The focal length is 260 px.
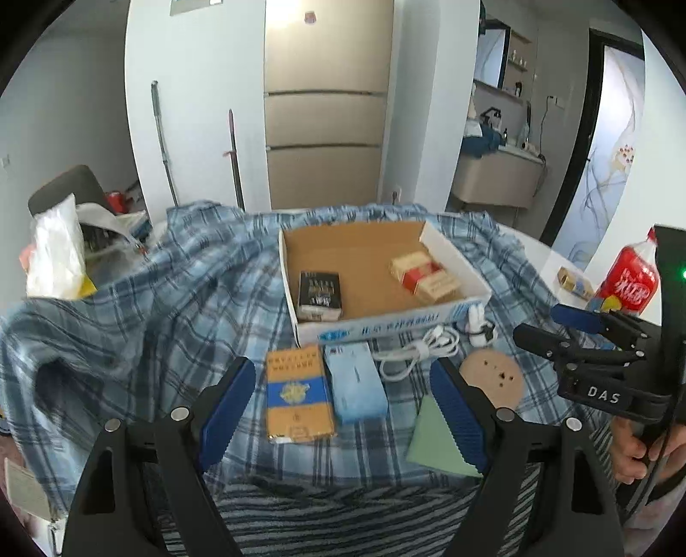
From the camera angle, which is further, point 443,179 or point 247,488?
point 443,179

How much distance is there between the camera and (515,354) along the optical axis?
275 mm

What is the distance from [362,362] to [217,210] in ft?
1.291

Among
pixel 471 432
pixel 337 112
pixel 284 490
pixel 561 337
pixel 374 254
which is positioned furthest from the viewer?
pixel 337 112

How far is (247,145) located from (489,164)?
1.462 m

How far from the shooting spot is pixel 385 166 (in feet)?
5.501

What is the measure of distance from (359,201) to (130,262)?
1101 millimetres

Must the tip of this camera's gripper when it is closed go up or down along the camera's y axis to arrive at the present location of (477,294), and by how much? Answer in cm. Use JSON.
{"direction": "up", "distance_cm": 2.7}

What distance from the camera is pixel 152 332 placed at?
9.37 inches

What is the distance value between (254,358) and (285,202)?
106.0 centimetres

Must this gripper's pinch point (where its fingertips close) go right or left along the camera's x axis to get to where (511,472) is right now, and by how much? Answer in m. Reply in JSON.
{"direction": "right", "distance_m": 0.044}

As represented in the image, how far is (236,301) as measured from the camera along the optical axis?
1.033 feet

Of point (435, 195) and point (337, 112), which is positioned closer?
point (337, 112)

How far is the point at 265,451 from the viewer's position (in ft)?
0.612

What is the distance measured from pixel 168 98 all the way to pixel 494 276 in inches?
70.48

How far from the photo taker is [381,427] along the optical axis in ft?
0.700

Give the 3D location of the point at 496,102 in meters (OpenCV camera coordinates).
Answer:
(1.147, -1.395, 1.349)

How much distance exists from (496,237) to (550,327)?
0.192 meters

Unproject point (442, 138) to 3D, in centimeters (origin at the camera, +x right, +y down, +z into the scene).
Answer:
(52.4, -79.5, 115.9)

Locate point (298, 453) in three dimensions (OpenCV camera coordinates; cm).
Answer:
(-3.7, 13.9, 18.9)

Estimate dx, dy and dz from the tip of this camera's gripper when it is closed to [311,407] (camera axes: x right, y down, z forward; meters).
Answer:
(-0.026, 0.063, 0.072)

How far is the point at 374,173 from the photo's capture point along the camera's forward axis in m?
1.160

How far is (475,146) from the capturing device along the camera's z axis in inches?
46.53

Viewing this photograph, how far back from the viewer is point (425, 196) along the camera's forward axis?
1.407 m

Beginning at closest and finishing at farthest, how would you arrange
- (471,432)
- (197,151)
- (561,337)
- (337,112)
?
(471,432) → (561,337) → (337,112) → (197,151)

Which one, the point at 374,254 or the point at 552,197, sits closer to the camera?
the point at 374,254

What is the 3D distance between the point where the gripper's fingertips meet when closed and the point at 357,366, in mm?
106
